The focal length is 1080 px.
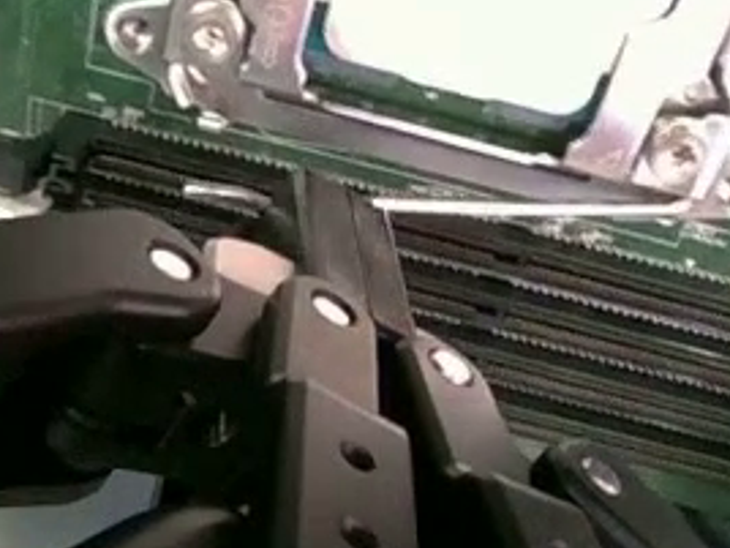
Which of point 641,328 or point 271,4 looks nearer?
point 271,4

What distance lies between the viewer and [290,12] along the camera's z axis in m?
0.154

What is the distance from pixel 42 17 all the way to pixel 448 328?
3.29 inches

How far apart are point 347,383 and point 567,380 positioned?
8.8cm

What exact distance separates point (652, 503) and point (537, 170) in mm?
60

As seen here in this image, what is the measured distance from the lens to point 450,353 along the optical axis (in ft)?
0.442

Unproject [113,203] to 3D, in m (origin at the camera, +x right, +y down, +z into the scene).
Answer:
(-0.042, -0.012, 0.175)

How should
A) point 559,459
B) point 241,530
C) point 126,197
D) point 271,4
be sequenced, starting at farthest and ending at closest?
point 126,197
point 271,4
point 559,459
point 241,530

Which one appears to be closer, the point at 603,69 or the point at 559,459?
the point at 559,459

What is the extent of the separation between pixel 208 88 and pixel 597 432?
0.091 m

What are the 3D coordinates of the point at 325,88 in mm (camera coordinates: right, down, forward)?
(-6, -28, 163)

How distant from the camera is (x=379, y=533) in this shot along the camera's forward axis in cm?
8.7

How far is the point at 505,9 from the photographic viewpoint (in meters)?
0.152

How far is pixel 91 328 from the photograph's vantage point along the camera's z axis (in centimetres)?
10.1

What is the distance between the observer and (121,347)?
0.348 feet

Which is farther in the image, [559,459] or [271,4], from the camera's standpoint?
[271,4]

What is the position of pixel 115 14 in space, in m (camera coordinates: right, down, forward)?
(-0.038, -0.039, 0.163)

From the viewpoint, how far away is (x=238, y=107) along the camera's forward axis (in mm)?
166

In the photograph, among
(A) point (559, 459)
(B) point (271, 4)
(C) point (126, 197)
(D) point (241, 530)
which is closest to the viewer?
(D) point (241, 530)

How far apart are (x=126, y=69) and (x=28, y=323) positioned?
8.2cm

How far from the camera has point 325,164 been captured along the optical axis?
6.82 inches

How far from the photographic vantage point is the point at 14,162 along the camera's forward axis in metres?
0.156
